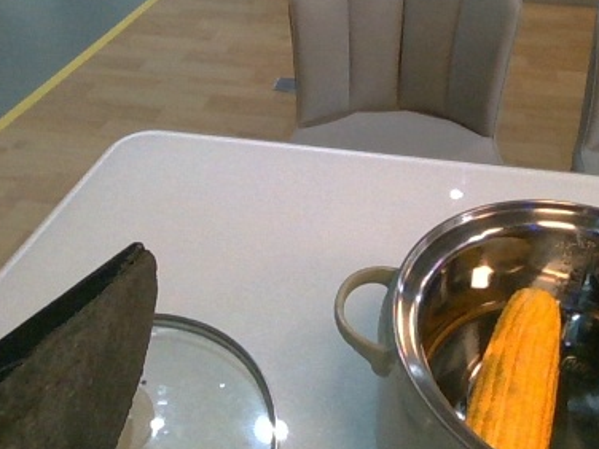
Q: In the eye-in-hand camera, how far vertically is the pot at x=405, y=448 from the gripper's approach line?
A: 26.1 cm down
